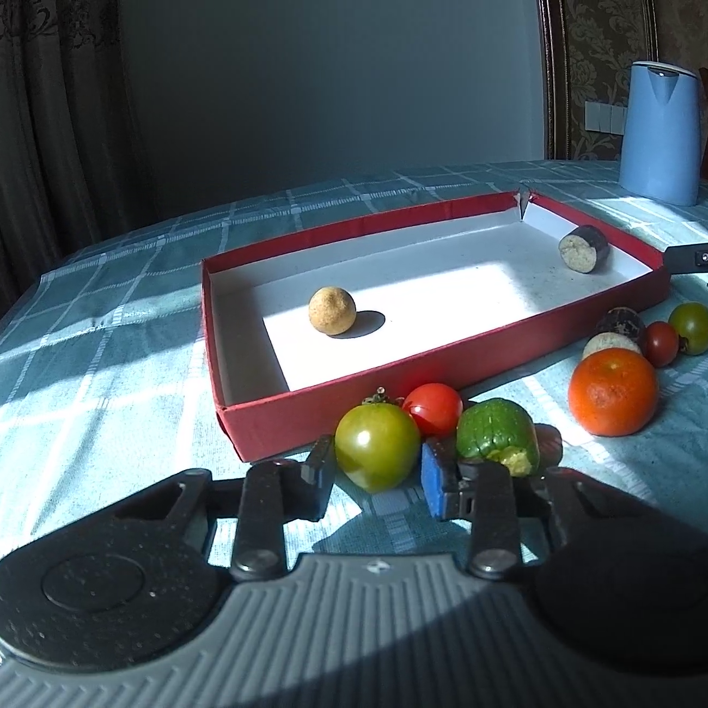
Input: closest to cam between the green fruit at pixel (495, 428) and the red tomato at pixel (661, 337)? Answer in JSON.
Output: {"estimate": "green fruit"}
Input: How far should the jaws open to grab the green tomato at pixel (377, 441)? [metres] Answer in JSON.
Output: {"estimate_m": 0.03}
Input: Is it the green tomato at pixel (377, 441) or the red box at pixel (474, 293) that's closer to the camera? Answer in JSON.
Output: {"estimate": "green tomato"}
